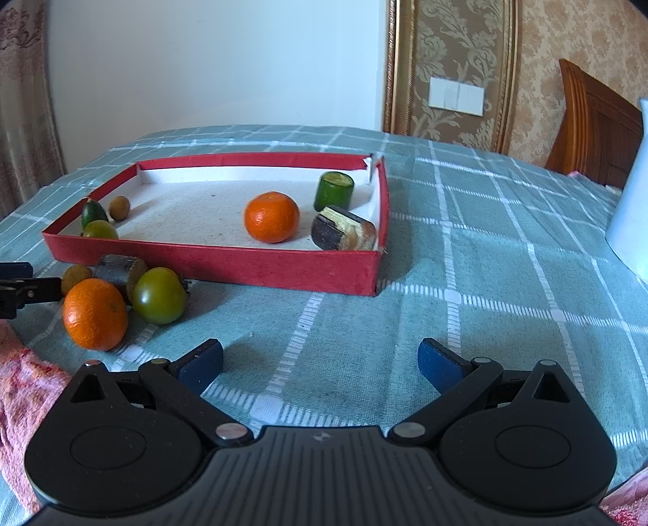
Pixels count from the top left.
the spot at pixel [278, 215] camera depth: 22.2 cm.
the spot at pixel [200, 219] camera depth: 26.9 cm.
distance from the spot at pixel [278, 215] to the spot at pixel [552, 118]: 110.3 cm.
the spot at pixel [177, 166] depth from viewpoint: 34.3 cm.
